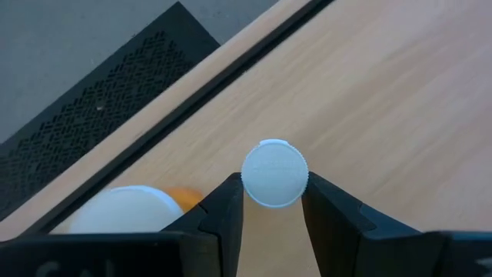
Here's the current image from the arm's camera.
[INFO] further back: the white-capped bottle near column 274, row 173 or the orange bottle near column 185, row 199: orange bottle
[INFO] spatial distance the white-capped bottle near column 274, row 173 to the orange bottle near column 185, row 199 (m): 0.061
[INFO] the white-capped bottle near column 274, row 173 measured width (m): 0.025
